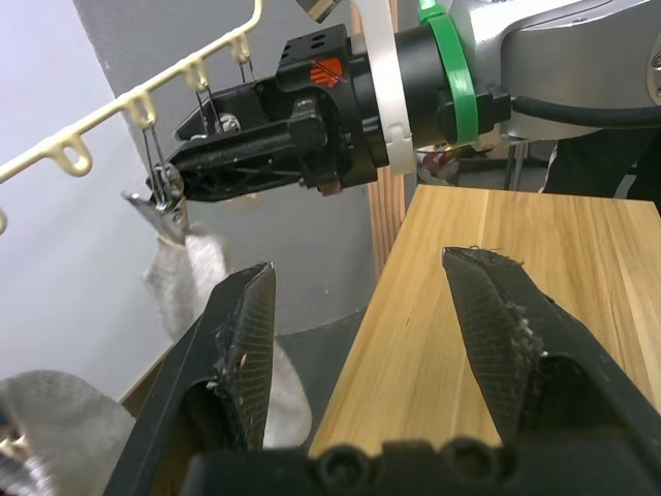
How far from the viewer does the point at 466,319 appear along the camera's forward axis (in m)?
0.095

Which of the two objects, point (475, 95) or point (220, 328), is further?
point (475, 95)

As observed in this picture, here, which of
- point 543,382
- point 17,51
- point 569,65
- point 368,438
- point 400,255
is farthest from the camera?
point 17,51

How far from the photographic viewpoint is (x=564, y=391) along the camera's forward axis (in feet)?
0.212

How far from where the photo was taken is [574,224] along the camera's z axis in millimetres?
478

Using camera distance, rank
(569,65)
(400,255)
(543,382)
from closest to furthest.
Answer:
(543,382) < (569,65) < (400,255)

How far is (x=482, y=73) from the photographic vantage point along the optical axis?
0.148 metres

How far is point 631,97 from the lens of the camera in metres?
0.145

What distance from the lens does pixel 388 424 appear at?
30.6 centimetres

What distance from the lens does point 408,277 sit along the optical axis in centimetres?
42.8

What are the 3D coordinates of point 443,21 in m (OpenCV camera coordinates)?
(0.039, -0.083, 0.152)

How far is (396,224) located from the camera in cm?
53.4

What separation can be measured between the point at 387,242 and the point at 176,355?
0.489 meters

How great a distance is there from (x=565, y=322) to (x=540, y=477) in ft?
0.096

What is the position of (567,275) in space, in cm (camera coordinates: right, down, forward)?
(23.2, 3.2, 41.3)

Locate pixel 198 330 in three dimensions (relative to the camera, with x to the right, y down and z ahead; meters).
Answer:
(-0.025, 0.015, 0.073)

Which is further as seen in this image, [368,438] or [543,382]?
[368,438]

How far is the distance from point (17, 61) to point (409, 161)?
0.877 metres

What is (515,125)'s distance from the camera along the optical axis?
6.17 inches

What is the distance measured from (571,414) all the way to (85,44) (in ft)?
3.409

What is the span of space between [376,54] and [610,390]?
13.1 cm

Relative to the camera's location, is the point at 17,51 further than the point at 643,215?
Yes
